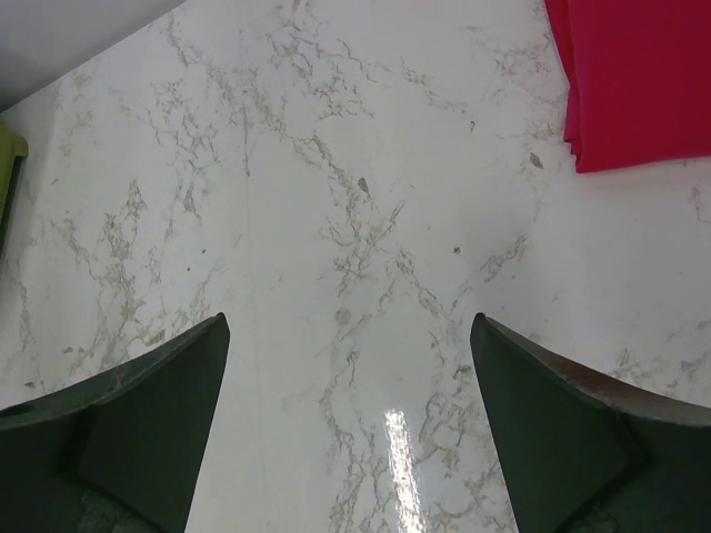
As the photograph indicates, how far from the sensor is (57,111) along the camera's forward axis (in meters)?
0.582

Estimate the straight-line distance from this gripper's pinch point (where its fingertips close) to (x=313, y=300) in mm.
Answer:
194

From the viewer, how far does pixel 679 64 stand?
0.772 ft

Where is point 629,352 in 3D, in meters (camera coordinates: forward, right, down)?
(0.245, 0.157, 0.048)

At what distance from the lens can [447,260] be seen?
30.3 centimetres

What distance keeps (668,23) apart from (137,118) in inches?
19.75

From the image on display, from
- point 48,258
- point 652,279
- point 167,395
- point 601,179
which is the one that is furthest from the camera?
point 48,258

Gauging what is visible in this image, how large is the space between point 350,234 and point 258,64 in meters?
0.223

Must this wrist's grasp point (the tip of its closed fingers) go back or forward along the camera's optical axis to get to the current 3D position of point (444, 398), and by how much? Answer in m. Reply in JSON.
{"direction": "forward", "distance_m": 0.132}

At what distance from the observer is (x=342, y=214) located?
349 mm

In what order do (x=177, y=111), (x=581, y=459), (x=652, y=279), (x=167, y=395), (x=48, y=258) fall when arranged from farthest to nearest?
1. (x=48, y=258)
2. (x=177, y=111)
3. (x=652, y=279)
4. (x=167, y=395)
5. (x=581, y=459)

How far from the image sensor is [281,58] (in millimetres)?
423

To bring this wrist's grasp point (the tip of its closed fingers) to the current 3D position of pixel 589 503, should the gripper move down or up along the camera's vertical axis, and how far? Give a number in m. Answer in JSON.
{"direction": "down", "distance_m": 0.021}

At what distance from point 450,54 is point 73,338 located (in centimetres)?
45.8

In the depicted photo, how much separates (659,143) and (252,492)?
353 millimetres

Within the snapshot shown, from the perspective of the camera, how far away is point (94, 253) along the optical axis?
472mm

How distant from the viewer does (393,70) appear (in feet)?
1.189

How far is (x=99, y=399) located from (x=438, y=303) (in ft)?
0.795

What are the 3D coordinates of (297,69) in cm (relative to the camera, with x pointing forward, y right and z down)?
(41.0, -5.3, -18.8)

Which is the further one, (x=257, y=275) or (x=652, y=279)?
(x=257, y=275)

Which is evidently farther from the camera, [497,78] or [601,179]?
[497,78]

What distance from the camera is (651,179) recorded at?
0.261 m

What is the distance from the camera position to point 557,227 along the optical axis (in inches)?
10.94

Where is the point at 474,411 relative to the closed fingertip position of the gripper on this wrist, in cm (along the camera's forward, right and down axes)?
(12.3, 7.8, 7.0)

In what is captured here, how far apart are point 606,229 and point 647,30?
114 millimetres

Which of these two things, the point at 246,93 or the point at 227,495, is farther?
the point at 246,93

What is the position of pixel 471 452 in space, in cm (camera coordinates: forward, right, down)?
(26.7, 7.3, 11.4)
